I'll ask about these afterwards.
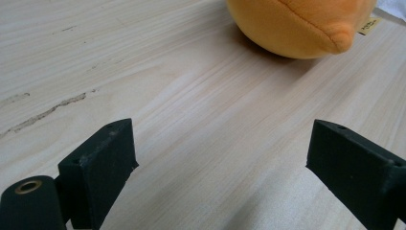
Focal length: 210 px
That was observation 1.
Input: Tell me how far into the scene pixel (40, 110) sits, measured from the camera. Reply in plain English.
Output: Seen from the camera, pixel (40, 110) lies at a depth of 0.139m.
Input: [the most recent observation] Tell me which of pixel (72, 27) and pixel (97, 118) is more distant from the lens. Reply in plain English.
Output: Between pixel (97, 118) and pixel (72, 27), the one that lies farther from the camera is pixel (72, 27).
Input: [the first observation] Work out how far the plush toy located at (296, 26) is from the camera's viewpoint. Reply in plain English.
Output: Measured from the camera, the plush toy located at (296, 26) is 0.145m away.
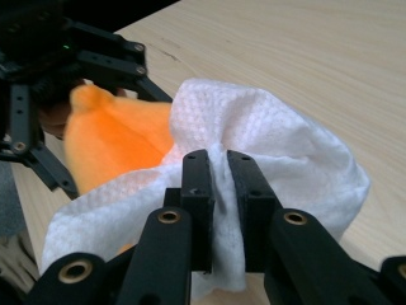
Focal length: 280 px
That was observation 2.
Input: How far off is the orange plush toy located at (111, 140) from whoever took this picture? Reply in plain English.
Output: Along the camera's viewing axis, the orange plush toy located at (111, 140) is 0.133m out.
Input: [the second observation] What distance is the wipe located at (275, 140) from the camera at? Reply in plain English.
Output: The camera is separated from the wipe located at (275, 140) by 0.122m.
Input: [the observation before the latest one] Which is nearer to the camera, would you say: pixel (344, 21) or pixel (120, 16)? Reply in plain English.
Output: Pixel (344, 21) and pixel (120, 16) differ in depth, and the closer of them is pixel (344, 21).
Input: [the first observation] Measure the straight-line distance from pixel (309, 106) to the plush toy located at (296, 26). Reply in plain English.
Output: Between pixel (309, 106) and the plush toy located at (296, 26), the distance is 0.064m.
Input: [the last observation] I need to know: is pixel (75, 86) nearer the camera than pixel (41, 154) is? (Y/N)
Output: N
